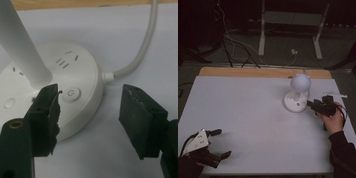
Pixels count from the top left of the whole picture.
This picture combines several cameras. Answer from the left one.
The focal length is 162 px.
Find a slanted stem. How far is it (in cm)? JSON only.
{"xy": [10, 36], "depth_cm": 11.2}
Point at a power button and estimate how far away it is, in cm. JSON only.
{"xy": [71, 93], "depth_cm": 14.2}
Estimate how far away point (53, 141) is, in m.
0.09
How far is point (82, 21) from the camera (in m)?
0.25
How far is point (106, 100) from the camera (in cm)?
16.5
